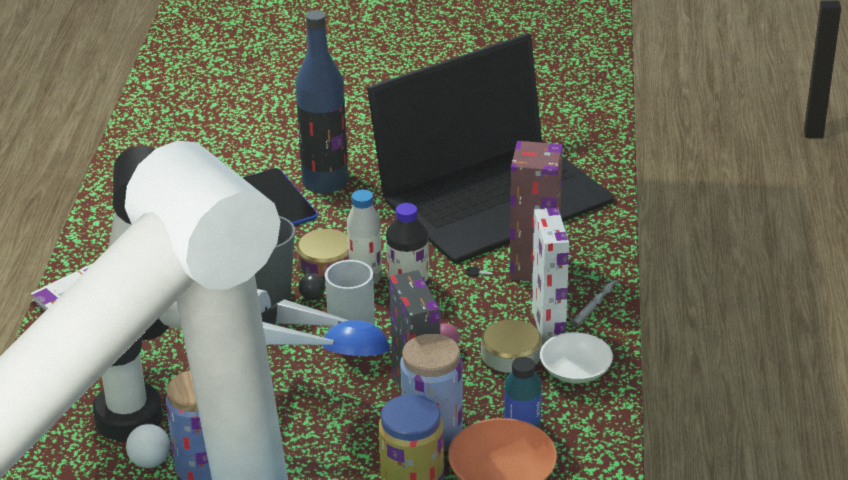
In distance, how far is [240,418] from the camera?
73.74 inches

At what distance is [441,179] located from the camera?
2.817 metres

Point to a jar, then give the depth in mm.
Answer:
(411, 439), 2185 mm

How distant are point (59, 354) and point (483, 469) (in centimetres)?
76.4

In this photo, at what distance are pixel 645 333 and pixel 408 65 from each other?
0.787 m

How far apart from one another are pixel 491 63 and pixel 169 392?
2.873ft

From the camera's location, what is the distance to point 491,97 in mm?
2829

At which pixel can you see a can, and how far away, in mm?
(321, 250), 2628 mm

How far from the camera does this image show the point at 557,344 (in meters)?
2.464

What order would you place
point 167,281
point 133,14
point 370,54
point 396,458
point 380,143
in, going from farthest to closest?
point 133,14
point 370,54
point 380,143
point 396,458
point 167,281

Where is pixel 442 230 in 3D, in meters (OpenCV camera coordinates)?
(0.028, -0.015, 2.704)

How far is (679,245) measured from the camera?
3.767 m

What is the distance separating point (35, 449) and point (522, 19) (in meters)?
1.358

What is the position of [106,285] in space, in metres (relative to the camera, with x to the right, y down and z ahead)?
(-0.306, 0.044, 1.693)

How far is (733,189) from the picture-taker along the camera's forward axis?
12.917 feet

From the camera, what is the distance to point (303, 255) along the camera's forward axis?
8.602 ft

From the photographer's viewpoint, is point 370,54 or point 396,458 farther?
point 370,54

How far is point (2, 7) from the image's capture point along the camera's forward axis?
4.696m

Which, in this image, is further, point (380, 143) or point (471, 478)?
point (380, 143)
